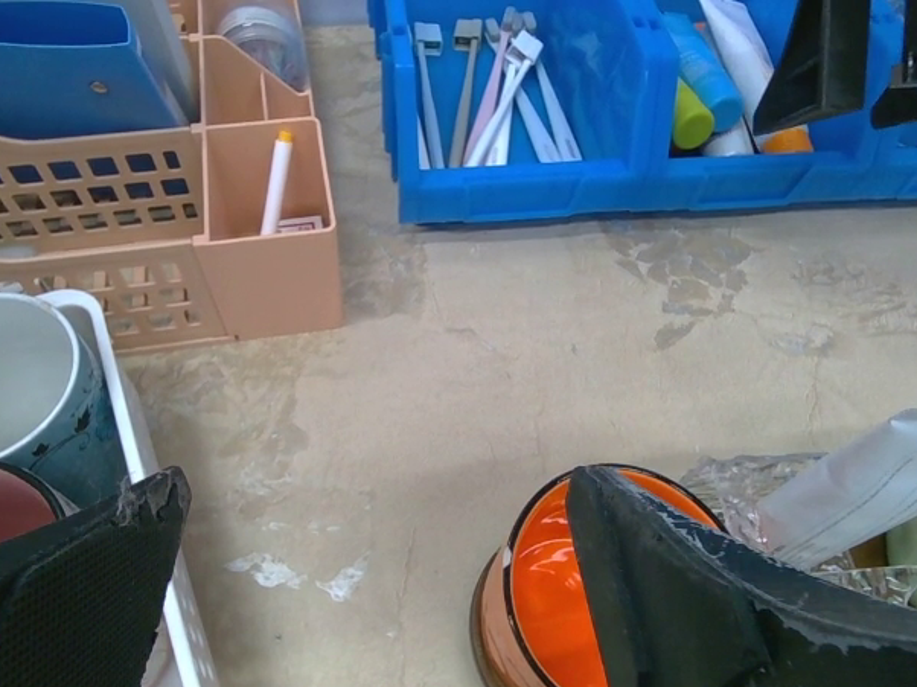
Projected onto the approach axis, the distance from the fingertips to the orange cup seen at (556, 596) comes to 0.043 m.
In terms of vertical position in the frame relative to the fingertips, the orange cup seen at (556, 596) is further down.
